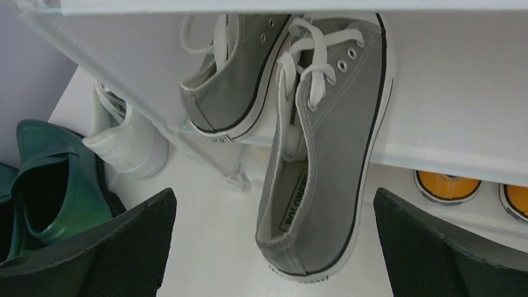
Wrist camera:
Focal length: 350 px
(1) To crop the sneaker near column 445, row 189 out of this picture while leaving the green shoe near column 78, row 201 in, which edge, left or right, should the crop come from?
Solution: right
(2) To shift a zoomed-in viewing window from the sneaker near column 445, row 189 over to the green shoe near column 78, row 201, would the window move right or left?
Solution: left
